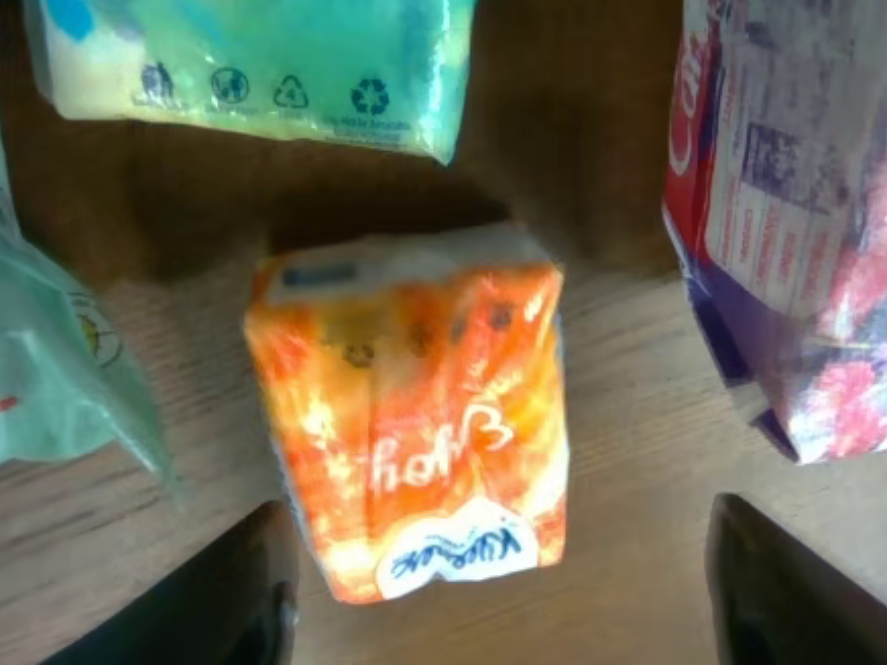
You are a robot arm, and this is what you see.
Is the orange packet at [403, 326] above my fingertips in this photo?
yes
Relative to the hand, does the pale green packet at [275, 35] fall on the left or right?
left
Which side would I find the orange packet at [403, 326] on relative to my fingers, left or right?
left
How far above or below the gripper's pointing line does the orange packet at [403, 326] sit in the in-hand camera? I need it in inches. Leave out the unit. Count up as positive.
+0.9
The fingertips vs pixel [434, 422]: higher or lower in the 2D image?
lower
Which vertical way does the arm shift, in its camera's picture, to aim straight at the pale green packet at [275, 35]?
up
